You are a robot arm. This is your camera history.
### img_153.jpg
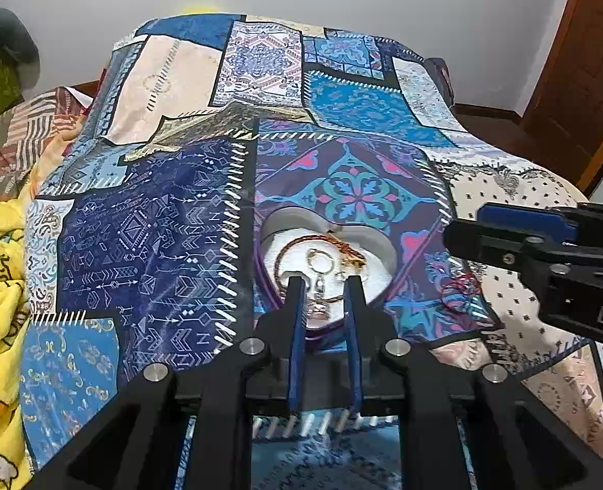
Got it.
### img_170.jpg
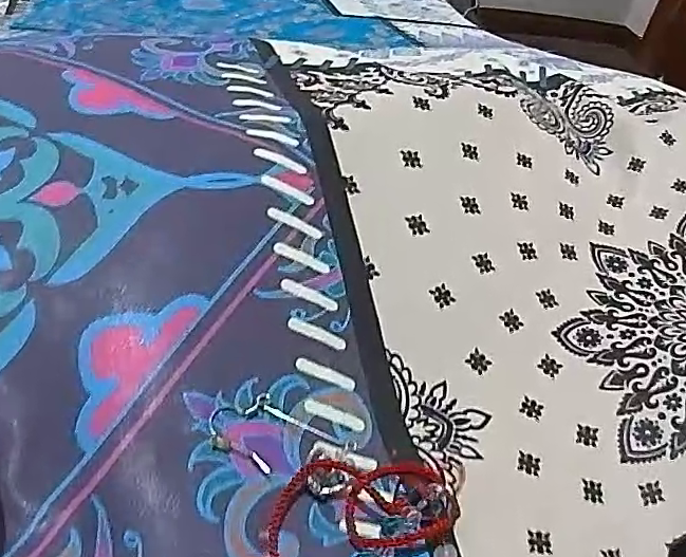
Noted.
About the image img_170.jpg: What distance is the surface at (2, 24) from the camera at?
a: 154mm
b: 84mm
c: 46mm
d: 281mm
d
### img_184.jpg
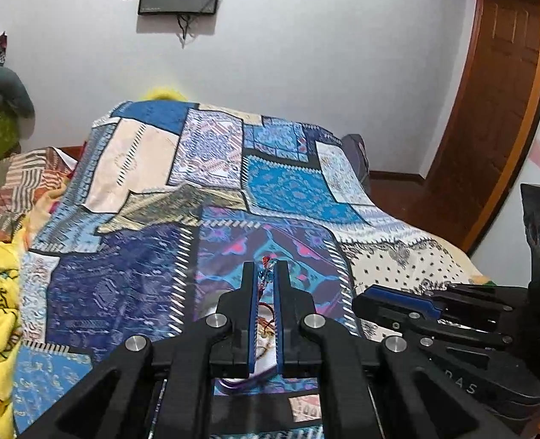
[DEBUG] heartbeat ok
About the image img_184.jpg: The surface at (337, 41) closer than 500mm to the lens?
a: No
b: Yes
a
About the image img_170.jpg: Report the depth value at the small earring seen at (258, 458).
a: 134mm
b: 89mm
a
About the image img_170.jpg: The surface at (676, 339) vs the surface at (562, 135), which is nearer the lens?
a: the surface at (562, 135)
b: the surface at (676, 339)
b
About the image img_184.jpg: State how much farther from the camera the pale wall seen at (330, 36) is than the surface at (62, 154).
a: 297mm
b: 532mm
b
